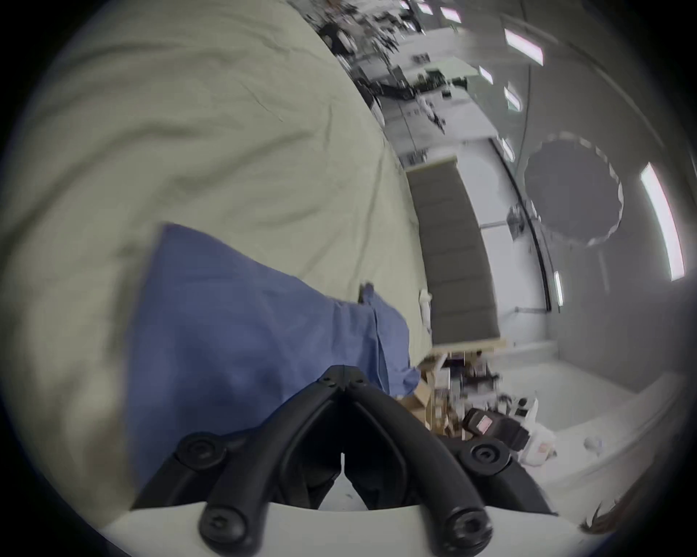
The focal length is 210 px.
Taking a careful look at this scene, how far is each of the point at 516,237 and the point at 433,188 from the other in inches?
243.33

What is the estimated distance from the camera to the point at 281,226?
17.5cm

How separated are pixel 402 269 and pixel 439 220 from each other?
26.52 inches

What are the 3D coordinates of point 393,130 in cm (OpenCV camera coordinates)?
(70.6, -236.1, 265.6)

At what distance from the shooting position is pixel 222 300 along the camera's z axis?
0.381 feet

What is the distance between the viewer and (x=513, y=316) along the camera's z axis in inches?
193.55

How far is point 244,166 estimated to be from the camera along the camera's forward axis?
0.14 meters

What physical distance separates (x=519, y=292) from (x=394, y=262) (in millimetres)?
6640

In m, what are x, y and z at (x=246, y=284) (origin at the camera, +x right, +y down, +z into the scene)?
(-0.072, 0.003, 0.135)

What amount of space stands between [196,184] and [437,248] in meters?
1.10

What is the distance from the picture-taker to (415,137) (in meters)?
2.41

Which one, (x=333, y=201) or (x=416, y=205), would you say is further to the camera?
(x=416, y=205)

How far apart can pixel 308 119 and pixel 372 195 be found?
0.24m

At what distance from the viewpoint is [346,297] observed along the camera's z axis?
0.854ft

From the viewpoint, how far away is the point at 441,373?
6.569ft

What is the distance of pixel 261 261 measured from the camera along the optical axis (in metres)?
0.15

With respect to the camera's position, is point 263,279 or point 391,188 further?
point 391,188

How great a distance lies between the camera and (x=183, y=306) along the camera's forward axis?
0.09m

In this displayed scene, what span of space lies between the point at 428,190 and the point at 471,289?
643 mm

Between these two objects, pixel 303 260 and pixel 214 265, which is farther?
pixel 303 260

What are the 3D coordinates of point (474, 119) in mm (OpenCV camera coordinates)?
(1813, -2320, 2001)

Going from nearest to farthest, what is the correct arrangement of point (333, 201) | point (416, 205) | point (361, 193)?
point (333, 201), point (361, 193), point (416, 205)

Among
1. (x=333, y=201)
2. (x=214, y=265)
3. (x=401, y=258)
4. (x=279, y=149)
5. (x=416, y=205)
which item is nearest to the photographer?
(x=214, y=265)
